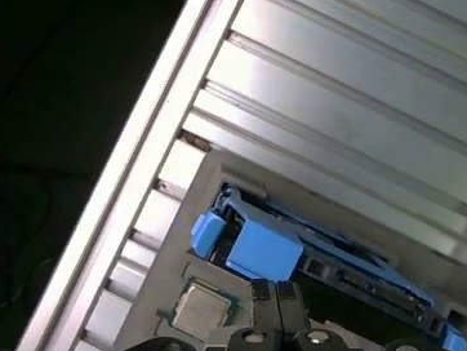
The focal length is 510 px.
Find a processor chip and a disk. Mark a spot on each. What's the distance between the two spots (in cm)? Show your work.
Processor chip: at (204, 307), depth ≈ 34.0 cm
Disk: at (346, 263), depth ≈ 22.8 cm
Offset across the image ≈ 9.6 cm
Depth offset = 34.0 - 22.8 = 11.2 cm
Straight-line distance = √(offset across the image² + depth offset²) = √(9.6² + 11.2²) = 14.8 cm
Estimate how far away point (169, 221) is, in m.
0.36
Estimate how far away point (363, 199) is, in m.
0.36
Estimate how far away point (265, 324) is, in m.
0.13
